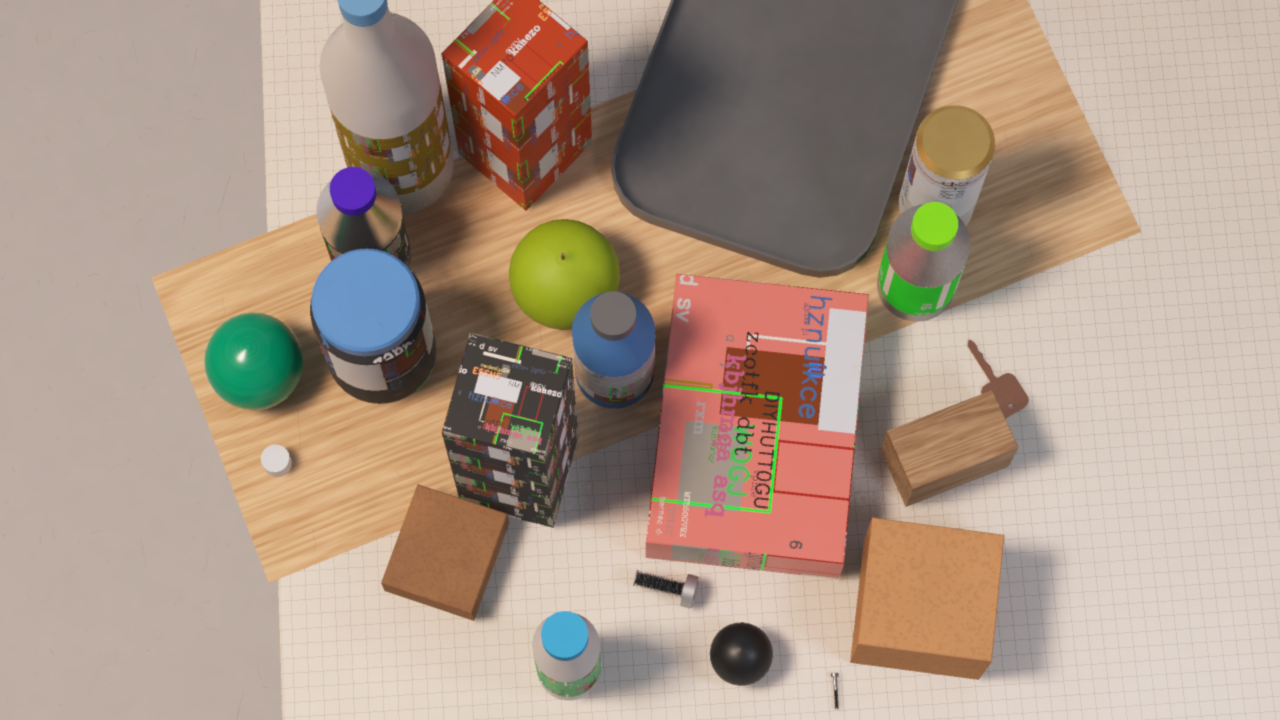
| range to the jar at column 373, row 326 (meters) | 1.81 |
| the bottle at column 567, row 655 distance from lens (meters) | 1.75 |
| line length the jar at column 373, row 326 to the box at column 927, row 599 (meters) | 0.41 |
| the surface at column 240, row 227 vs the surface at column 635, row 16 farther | surface at column 240, row 227 |
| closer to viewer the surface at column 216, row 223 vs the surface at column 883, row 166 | surface at column 883, row 166 |
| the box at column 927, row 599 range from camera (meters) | 1.82 |
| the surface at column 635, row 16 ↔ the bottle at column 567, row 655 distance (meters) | 0.51 |
